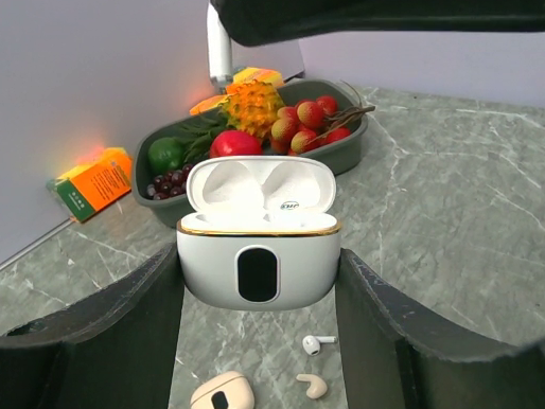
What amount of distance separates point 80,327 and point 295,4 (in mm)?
83

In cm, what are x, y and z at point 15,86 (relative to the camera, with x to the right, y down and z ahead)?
(-37.7, -17.3, 61.1)

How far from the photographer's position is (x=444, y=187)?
0.52 m

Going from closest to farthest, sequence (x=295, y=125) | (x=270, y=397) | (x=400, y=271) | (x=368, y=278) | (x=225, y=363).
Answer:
(x=368, y=278) → (x=270, y=397) → (x=225, y=363) → (x=400, y=271) → (x=295, y=125)

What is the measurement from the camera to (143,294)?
99mm

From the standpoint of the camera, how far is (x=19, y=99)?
62.1cm

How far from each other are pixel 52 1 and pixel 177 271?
0.65 metres

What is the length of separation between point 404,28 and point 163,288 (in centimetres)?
8.8

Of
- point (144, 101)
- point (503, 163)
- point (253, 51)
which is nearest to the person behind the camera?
point (503, 163)

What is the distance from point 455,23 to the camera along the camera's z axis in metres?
0.08

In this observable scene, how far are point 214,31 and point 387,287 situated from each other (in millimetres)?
80

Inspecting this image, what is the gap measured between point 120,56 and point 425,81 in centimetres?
54.6

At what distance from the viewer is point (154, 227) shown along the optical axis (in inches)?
24.15

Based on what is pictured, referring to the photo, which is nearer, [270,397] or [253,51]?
[270,397]

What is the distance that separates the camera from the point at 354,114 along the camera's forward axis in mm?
589

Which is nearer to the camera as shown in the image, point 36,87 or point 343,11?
point 343,11

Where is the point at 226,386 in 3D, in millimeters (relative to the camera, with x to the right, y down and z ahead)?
(-40, 157, 356)

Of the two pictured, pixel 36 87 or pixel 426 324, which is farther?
pixel 36 87

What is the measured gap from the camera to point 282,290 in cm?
13.2

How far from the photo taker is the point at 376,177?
57.6 centimetres

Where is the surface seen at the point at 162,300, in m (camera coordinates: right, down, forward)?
(-0.030, 0.026, 0.112)

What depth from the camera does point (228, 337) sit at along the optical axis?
16.76 inches

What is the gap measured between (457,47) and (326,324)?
542mm
